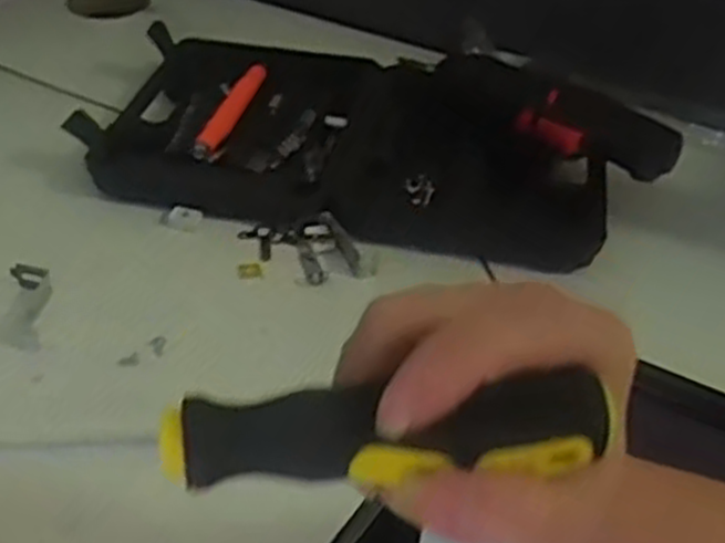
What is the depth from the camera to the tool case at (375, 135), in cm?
60.7
